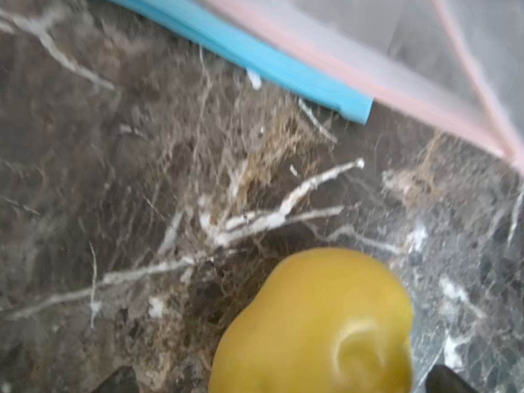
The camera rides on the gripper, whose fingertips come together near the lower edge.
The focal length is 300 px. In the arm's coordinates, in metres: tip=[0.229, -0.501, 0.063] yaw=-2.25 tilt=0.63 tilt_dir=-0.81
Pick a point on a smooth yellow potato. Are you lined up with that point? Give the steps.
Smooth yellow potato: at (311, 370)
Going straight down, the gripper lands at: (283, 380)
Offset right in the image ≈ 0.009 m
Offset up in the image ≈ 0.003 m
Image right, in the arm's axes = (cos(yaw), sin(yaw)) = (cos(-2.25), sin(-2.25)) = (-0.628, -0.778)
Image up, in the arm's axes = (-sin(yaw), cos(yaw)) = (0.778, -0.628)
Move = offset right × image right + offset up × image up = 0.009 × (-0.628, -0.778) + 0.003 × (0.778, -0.628) = (-0.003, -0.009) m
Goal = tip + move = (0.229, -0.501) + (-0.003, -0.009) = (0.226, -0.510) m
Distance to move = √((-0.003)² + (-0.009)²) = 0.009 m
Lined up (within 0.02 m)? 0.009 < 0.02, so yes
